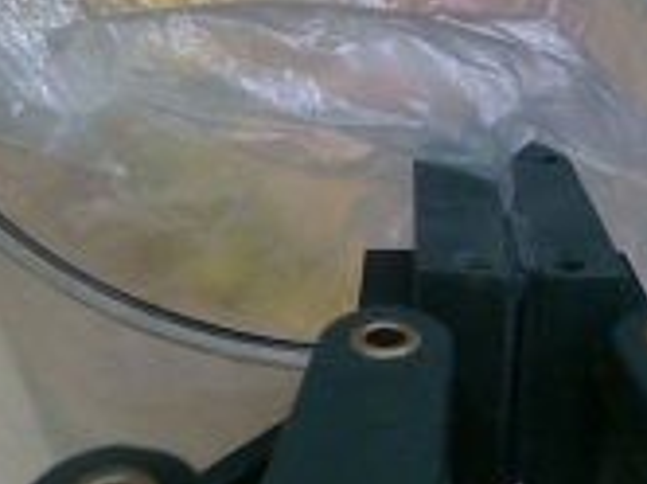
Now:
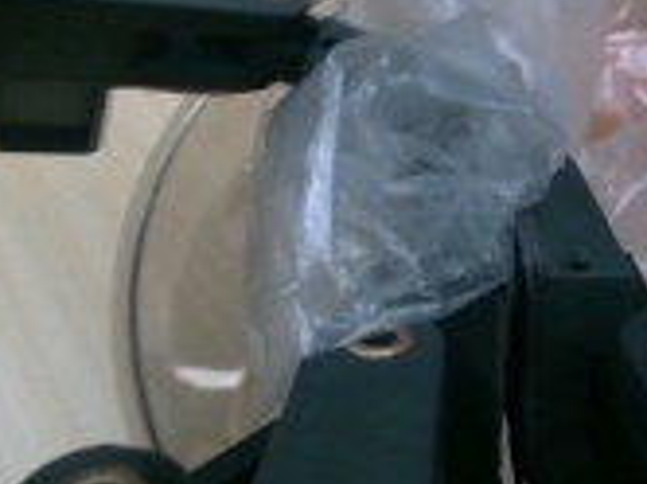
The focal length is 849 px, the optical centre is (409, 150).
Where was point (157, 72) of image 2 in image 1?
moved
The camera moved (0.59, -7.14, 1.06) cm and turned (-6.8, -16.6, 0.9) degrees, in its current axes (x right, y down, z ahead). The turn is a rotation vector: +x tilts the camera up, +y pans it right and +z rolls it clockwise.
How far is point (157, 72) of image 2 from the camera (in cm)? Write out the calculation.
In image 1: it moved, so can't triangulate
Depth by eye ≈ 10.1 cm
